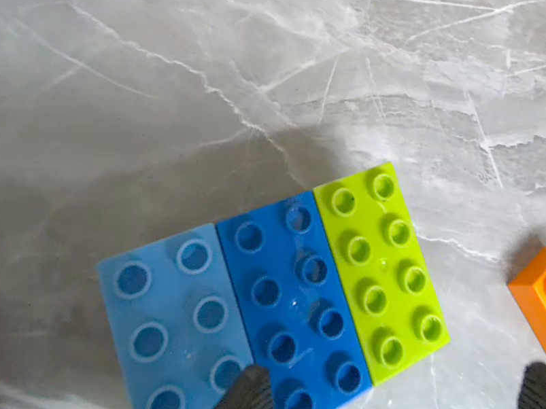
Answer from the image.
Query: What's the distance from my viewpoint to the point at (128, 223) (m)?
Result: 0.184
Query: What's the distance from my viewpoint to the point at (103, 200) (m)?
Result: 0.184
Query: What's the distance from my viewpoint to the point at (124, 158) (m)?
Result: 0.186
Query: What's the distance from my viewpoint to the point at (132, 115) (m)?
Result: 0.188
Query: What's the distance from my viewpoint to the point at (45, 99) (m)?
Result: 0.184
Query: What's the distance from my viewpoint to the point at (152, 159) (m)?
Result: 0.188
